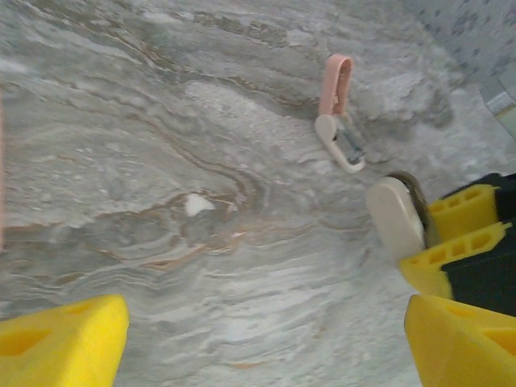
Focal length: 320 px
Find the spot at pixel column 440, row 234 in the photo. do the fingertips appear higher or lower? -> Lower.
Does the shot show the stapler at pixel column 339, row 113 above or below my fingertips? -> Above.
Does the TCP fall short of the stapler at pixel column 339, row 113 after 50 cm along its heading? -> No.
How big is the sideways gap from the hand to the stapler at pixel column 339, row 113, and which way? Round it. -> Right: 0.07 m.
